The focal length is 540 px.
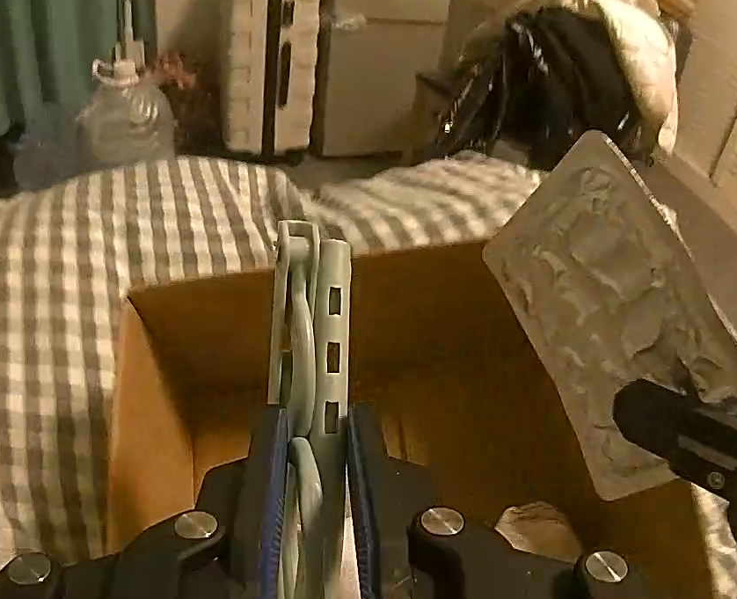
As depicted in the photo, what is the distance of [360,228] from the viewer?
347mm

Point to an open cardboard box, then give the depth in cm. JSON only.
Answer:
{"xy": [420, 316], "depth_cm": 26.2}

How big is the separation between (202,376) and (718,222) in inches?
93.55

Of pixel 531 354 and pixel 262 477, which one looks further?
pixel 531 354

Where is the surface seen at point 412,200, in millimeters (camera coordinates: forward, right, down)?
(373, 31, -68)

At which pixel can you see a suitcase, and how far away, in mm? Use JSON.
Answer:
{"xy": [266, 68], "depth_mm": 1461}

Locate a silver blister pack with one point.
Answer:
[605,316]

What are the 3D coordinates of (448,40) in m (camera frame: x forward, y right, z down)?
(1.671, 0.286, -0.871)

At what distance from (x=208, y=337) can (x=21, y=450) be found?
4.75 inches

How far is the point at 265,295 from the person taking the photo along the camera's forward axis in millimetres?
226

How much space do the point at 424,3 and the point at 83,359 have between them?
5.349 ft

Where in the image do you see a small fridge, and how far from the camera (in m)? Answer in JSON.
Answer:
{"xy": [385, 32], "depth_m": 1.546}

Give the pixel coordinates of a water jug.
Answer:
[121,113]

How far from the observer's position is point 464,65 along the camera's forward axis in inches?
49.09

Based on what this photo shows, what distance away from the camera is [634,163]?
2.189m

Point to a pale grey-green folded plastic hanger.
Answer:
[310,351]

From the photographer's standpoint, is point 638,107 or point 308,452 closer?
point 308,452

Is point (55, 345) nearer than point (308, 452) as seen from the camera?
No

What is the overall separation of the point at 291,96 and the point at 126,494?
154.8 centimetres

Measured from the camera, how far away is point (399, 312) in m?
0.255

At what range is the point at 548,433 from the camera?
0.285 metres

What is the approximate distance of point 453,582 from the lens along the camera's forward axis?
0.218 feet

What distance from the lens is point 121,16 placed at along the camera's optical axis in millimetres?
1578
